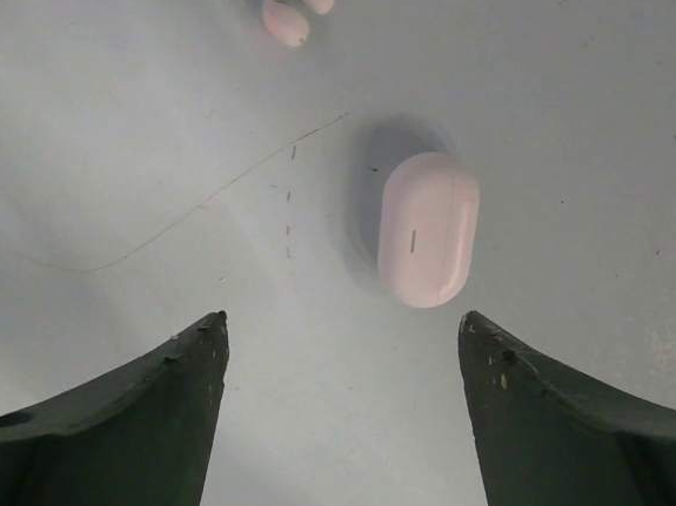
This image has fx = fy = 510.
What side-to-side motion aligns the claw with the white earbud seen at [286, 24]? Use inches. 0.8 in left
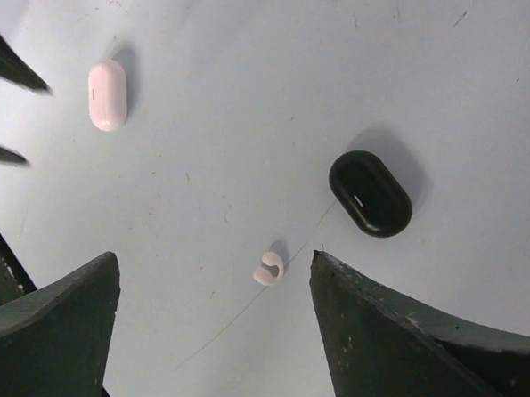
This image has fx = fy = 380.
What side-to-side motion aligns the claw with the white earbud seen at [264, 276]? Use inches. 1.6 in right
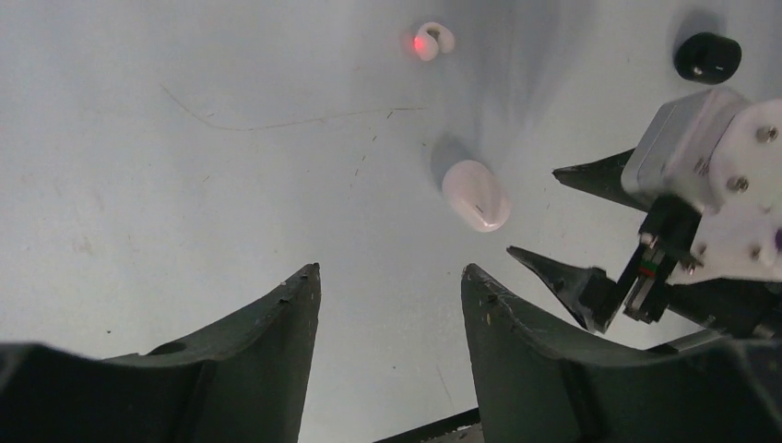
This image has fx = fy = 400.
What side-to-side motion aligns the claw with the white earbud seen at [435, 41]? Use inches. 1.2 in right
